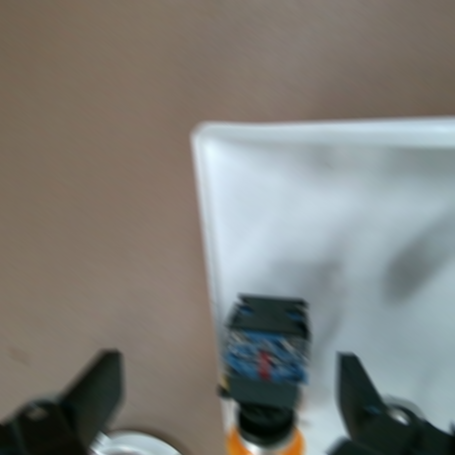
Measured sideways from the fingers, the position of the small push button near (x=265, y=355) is 0.6 in right.
